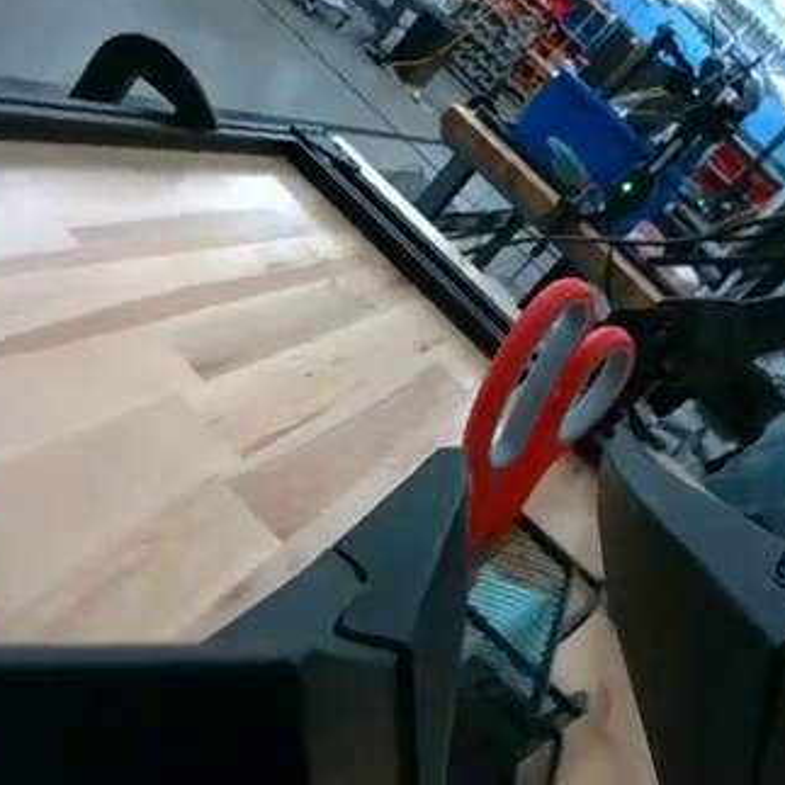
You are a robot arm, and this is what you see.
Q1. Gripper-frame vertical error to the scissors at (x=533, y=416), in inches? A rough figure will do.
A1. down 2 inches

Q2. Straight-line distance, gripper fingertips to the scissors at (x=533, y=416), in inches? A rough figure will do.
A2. 6 inches

